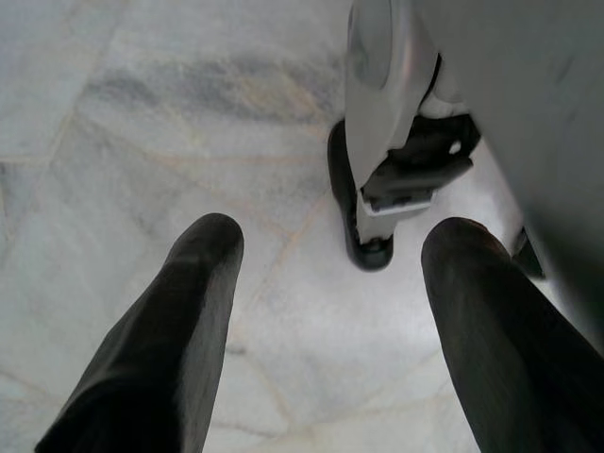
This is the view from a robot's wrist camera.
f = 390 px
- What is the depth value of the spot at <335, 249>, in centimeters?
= 52.4
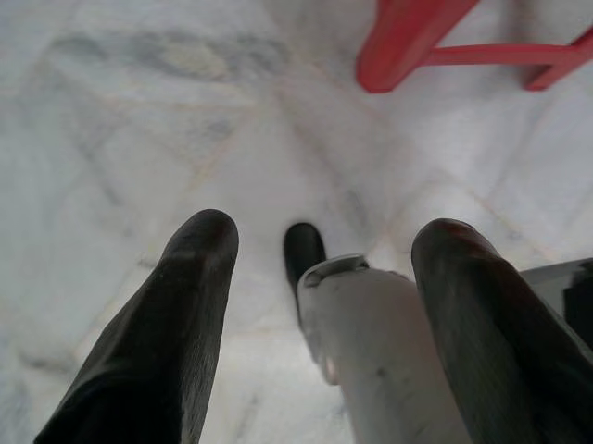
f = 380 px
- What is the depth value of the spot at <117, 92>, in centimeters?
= 61.5
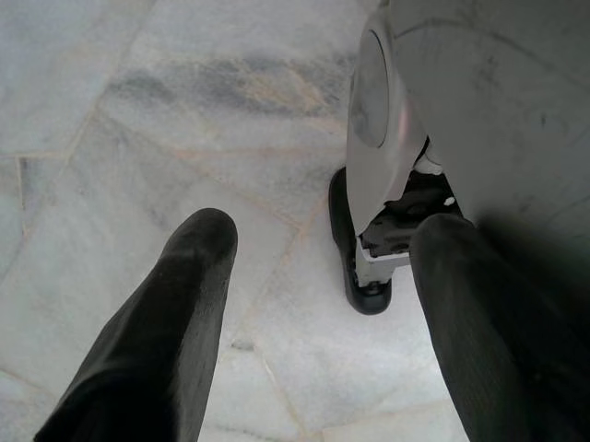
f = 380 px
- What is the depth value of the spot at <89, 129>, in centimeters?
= 51.0
